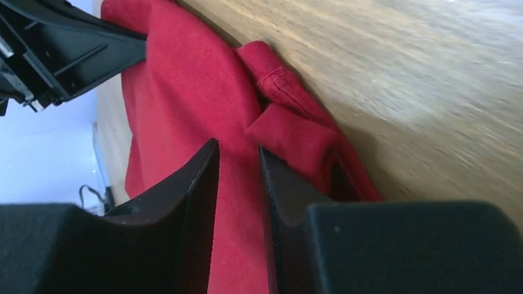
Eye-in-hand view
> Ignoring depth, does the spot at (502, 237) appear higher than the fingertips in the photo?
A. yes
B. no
B.
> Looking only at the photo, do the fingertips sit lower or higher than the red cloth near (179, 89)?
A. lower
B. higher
A.
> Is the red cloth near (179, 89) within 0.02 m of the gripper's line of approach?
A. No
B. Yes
A.
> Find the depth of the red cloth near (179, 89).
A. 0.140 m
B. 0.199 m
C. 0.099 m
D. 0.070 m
B.
